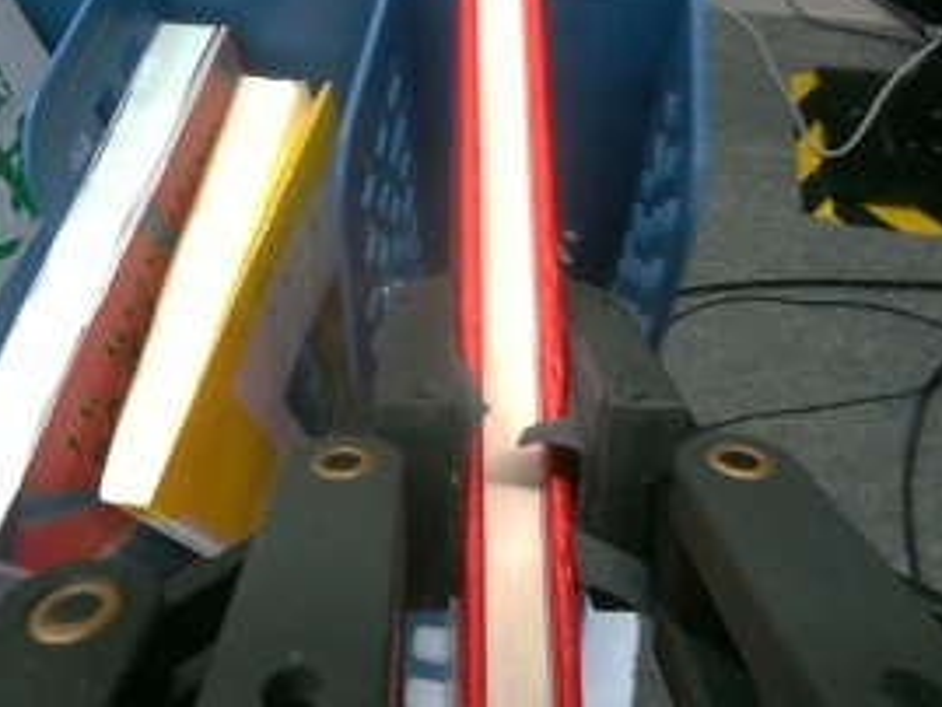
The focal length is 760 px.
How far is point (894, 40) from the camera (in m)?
1.412
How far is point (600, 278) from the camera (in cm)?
34.4
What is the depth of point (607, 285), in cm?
34.5
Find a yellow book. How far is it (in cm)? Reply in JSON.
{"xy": [215, 418], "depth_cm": 21.8}
